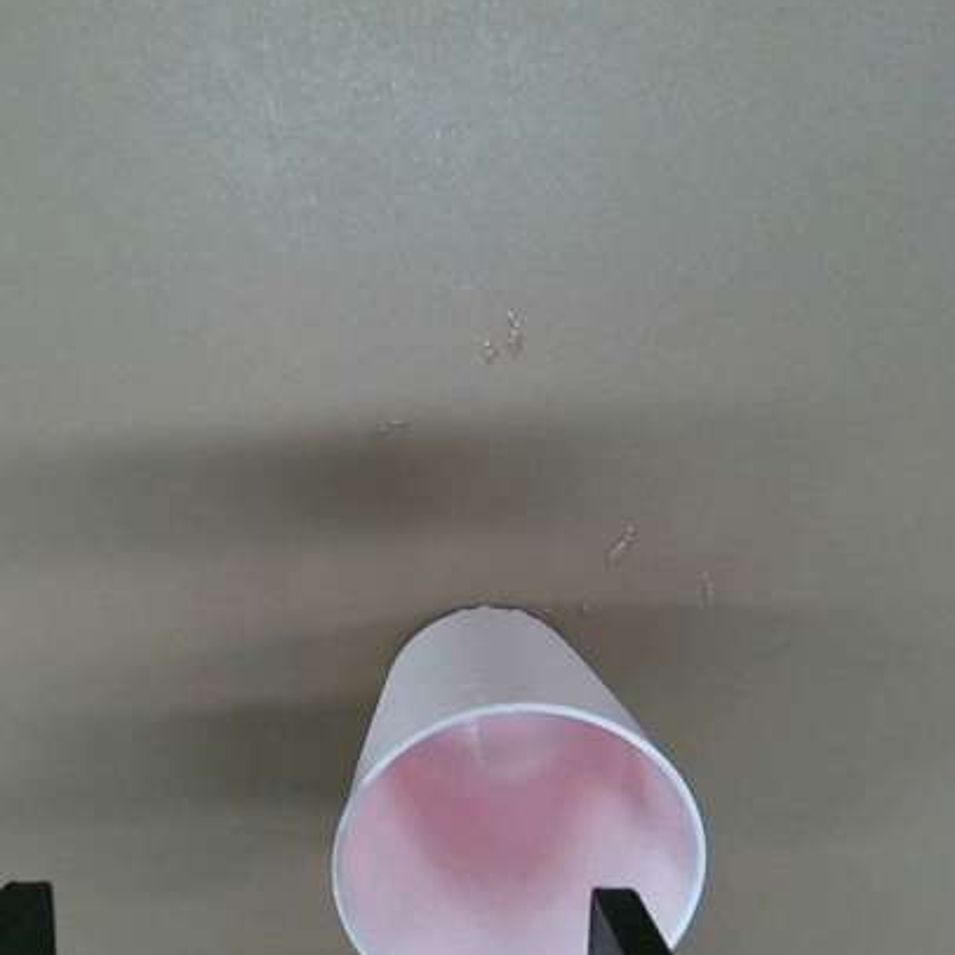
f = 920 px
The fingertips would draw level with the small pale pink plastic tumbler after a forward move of 9.2cm.
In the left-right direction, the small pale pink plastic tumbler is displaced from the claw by 4.6cm to the right.
